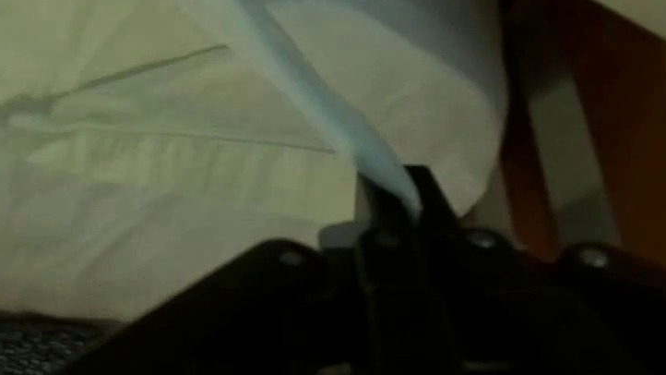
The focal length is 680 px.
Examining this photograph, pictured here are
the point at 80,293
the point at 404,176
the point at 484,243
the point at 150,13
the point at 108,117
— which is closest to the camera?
the point at 484,243

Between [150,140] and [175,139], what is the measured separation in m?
0.020

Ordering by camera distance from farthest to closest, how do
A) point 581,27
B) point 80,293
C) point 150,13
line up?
1. point 80,293
2. point 581,27
3. point 150,13

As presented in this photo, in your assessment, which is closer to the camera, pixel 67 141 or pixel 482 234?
pixel 482 234

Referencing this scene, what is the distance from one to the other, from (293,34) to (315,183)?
0.140 meters

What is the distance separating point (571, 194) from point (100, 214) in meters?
0.424

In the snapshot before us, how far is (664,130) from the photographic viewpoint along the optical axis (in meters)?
0.474

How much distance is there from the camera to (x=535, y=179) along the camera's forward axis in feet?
1.926

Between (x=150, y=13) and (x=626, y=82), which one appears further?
(x=626, y=82)

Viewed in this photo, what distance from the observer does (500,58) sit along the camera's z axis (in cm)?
56.4

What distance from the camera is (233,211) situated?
2.058 ft

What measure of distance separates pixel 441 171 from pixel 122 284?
1.304 feet

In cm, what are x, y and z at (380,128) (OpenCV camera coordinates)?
(3.6, -4.6, 52.5)

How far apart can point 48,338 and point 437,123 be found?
21.62 inches

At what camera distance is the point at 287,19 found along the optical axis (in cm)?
44.7

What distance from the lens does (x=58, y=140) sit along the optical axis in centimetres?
51.4

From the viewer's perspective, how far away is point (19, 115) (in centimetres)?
49.2

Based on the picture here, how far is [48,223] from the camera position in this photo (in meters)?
0.658

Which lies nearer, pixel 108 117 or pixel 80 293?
pixel 108 117

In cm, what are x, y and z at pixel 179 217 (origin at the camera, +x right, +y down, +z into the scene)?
(-14.8, 2.9, 64.4)

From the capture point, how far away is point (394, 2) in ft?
1.571

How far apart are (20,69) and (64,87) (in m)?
0.033

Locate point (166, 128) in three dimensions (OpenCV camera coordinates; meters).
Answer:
(-0.128, -0.045, 0.509)
